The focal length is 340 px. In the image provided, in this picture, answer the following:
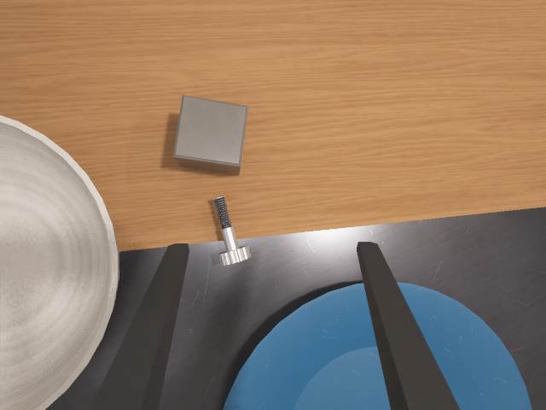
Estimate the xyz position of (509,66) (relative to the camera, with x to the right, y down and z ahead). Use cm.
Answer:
(17.4, -10.2, 24.6)

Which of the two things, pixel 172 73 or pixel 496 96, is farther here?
pixel 496 96

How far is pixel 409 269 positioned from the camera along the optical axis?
0.750ft

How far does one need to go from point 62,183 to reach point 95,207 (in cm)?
2.6

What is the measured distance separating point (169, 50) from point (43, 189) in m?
0.113

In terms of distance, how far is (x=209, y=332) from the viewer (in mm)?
209

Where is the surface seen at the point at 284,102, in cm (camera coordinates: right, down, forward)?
(0.8, -6.8, 22.2)

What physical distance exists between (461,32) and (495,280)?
179 mm

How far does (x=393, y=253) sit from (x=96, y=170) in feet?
0.650

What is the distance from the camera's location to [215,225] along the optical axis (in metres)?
0.211

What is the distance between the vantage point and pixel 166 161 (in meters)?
0.210

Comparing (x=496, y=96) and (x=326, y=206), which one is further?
(x=496, y=96)

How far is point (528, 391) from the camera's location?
23.4 centimetres

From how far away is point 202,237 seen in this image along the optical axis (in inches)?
8.26

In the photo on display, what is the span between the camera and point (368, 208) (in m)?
0.225

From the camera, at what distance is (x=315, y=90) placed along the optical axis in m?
0.225
